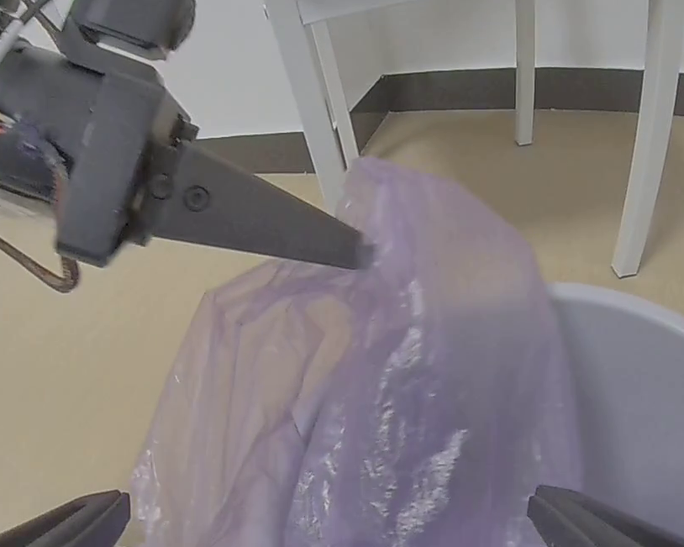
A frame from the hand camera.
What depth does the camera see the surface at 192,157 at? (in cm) 10.6 cm.
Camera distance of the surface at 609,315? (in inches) 7.7 in.
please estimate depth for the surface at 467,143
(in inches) 32.3 in.
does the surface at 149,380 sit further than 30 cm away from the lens Yes.
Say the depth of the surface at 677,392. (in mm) 180 mm.
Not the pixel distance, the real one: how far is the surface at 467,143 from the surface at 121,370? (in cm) 73.2 cm.
